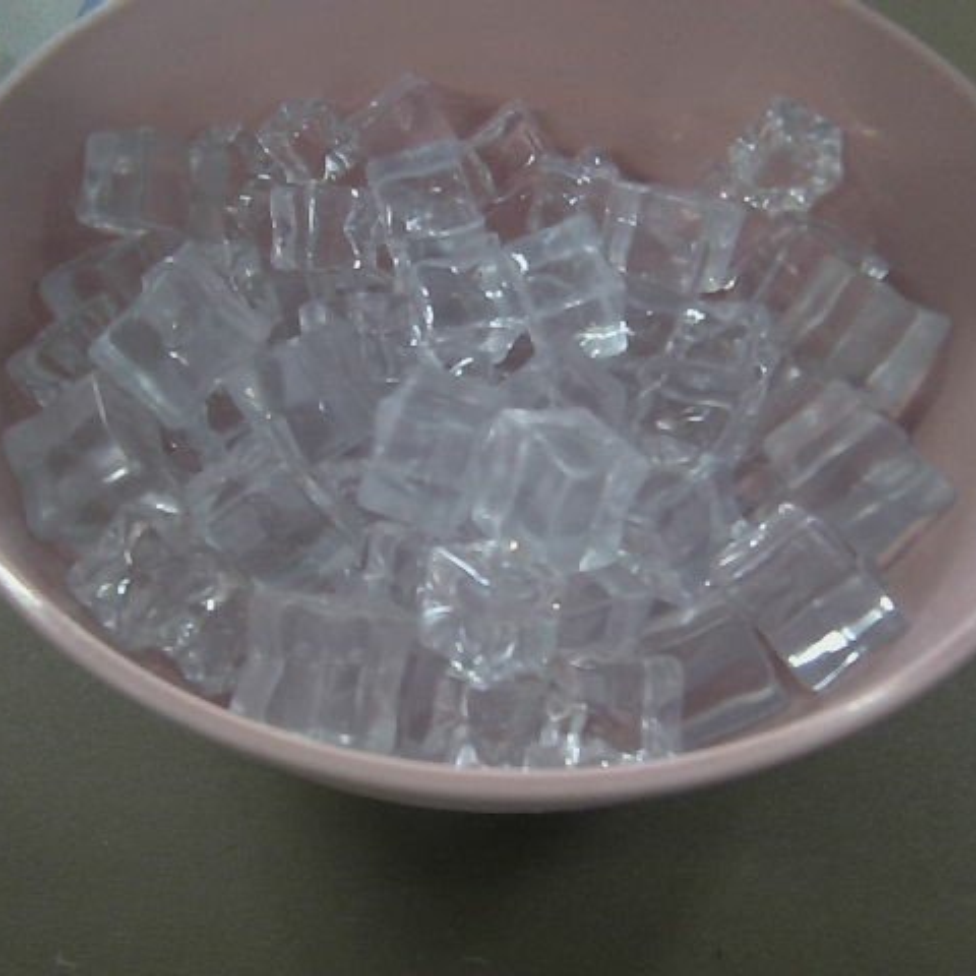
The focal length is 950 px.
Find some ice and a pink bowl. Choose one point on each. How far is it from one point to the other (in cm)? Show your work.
Ice: pixel (820, 604), depth ≈ 16.1 cm
Pink bowl: pixel (651, 80), depth ≈ 22.8 cm
Difference across the image ≈ 11.9 cm
Depth difference = 22.8 − 16.1 = 6.7 cm
Straight-line distance = √(difference across the image² + depth difference²) = √(11.9² + 6.7²) = 13.7 cm
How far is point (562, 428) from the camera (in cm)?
17.3
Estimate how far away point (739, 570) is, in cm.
16.9
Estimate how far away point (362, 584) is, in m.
0.167
